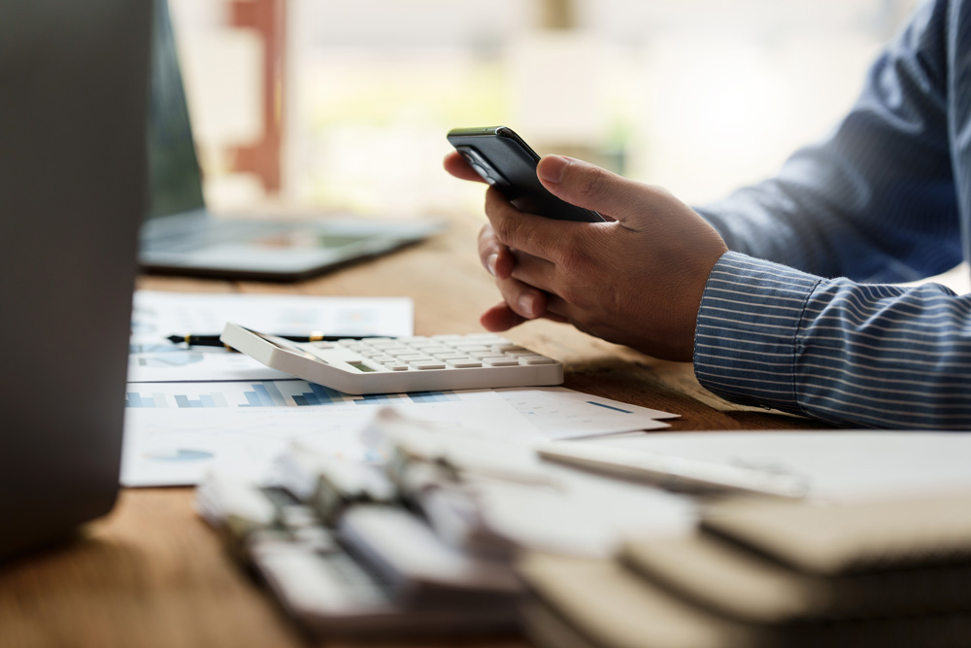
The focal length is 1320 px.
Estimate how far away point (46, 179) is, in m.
0.543
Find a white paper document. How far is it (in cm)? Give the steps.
Location: (336, 419)
Opposite edges: (126, 430), (662, 415)
Size in the image = sqrt((662 - 126)^2 + (430 - 415)^2) = 536 px
Actual size: about 28.4 cm
Depth = focal length * actual size / size in the image = 1320 * 28.4 / 536 = 69.9 cm
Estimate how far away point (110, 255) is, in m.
0.561
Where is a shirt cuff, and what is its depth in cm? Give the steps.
Location: (751, 331)
Opposite edges: (747, 401), (756, 259)
Size in the image = sqrt((756 - 747)^2 + (401 - 259)^2) = 142 px
Actual size: about 8.1 cm
Depth = focal length * actual size / size in the image = 1320 * 8.1 / 142 = 75.3 cm
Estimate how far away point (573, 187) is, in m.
0.770
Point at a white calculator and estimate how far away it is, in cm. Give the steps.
Location: (400, 360)
Opposite edges: (219, 337), (560, 369)
Size in the image = sqrt((560 - 219)^2 + (369 - 337)^2) = 342 px
Actual size: about 20.1 cm
Depth = focal length * actual size / size in the image = 1320 * 20.1 / 342 = 77.6 cm
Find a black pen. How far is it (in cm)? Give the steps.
Location: (219, 343)
Opposite edges: (169, 339), (375, 335)
Size in the image = sqrt((375 - 169)^2 + (339 - 335)^2) = 206 px
Actual size: about 13.5 cm
Depth = focal length * actual size / size in the image = 1320 * 13.5 / 206 = 86.5 cm
